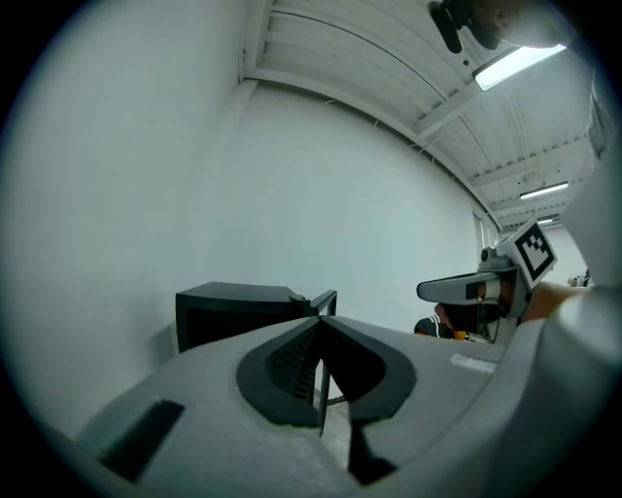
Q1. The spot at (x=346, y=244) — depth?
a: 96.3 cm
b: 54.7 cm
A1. a

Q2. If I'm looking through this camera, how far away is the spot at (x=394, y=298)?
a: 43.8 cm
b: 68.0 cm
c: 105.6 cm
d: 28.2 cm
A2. c

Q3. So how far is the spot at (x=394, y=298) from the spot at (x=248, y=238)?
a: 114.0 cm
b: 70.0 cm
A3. a

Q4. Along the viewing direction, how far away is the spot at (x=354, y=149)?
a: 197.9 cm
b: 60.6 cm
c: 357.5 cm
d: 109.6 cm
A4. d

